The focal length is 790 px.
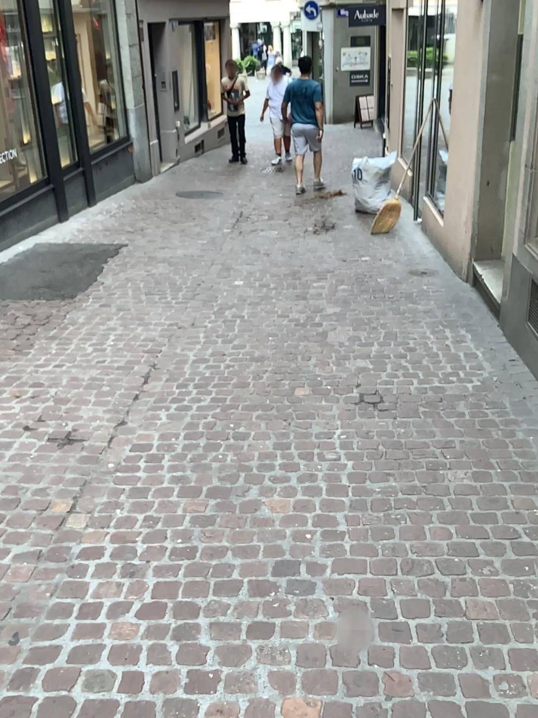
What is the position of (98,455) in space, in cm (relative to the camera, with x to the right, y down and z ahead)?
(-77, 43, 354)

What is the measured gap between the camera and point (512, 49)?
4434 mm

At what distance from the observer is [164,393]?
4.23 meters

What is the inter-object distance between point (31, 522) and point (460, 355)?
8.65ft

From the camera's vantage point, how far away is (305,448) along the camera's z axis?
3.55 m

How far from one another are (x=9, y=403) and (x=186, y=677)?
2.33m

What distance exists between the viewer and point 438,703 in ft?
6.76

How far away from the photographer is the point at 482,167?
4.94 meters

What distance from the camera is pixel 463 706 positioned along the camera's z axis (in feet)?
6.71

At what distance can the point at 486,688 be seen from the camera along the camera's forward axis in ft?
6.89

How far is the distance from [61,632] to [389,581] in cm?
105

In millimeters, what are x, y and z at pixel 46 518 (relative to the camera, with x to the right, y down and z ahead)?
(-860, 616, 3041)

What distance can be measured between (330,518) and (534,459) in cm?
97

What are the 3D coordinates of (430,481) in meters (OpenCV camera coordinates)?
(0.65, 0.49, 3.20)

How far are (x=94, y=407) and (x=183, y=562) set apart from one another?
4.99 ft

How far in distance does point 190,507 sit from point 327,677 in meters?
1.08

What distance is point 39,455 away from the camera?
3553 millimetres

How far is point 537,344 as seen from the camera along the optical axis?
153 inches
